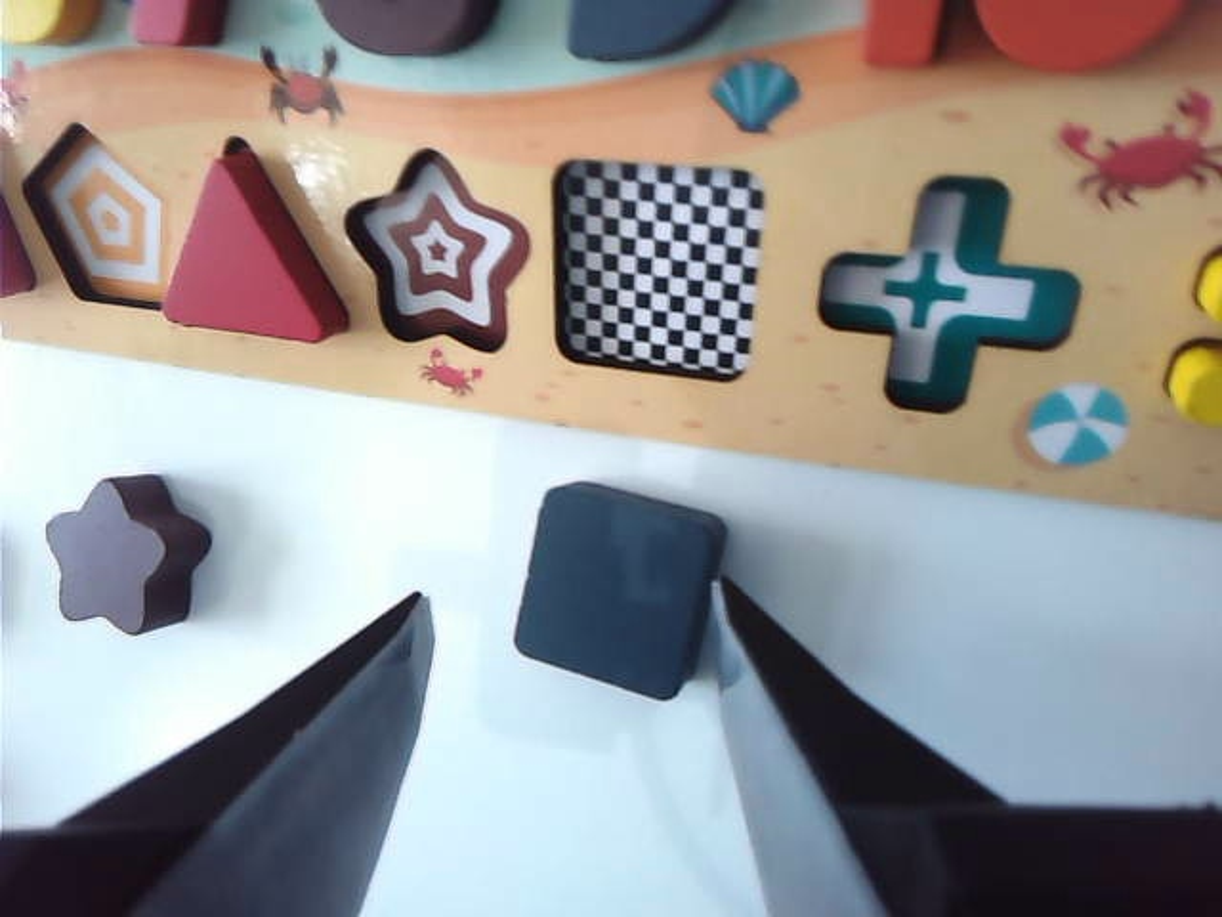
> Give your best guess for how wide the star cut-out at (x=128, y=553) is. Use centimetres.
3.2
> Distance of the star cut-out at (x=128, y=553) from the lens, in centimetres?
18.4
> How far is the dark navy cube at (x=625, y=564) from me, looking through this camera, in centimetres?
14.7
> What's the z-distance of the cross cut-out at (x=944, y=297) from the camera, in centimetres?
12.8
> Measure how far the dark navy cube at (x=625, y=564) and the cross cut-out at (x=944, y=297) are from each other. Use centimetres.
6.5
